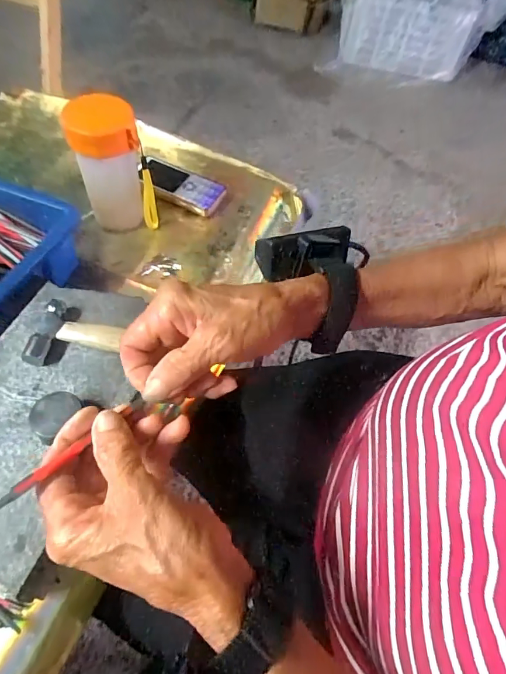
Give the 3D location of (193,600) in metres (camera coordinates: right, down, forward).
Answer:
(-0.026, 0.114, 0.176)

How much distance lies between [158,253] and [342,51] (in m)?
1.684

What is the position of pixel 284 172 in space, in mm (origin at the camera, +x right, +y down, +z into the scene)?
(105, -563, 1505)

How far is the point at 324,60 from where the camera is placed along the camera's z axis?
1.769m

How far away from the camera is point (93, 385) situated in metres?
0.346

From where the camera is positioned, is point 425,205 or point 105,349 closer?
point 105,349

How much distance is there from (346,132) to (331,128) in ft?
0.201

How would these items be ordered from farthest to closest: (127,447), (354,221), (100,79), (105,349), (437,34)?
(437,34) → (100,79) → (354,221) → (105,349) → (127,447)

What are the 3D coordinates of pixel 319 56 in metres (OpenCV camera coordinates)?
(0.261, -1.110, 1.773)

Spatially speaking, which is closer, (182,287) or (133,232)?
(182,287)

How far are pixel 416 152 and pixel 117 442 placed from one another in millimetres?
1667

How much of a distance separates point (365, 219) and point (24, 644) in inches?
52.56

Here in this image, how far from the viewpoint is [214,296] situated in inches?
9.95

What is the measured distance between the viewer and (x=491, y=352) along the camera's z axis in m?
0.248

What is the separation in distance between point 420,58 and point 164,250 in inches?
71.59

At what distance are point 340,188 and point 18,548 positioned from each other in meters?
1.384

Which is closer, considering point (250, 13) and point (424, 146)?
point (424, 146)

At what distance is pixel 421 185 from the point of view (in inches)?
57.36

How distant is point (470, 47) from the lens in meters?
1.868

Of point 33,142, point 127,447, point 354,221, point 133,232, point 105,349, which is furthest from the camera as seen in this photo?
point 354,221

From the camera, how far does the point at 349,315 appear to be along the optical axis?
295mm

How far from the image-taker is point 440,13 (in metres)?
1.816

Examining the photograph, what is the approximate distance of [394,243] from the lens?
1350mm
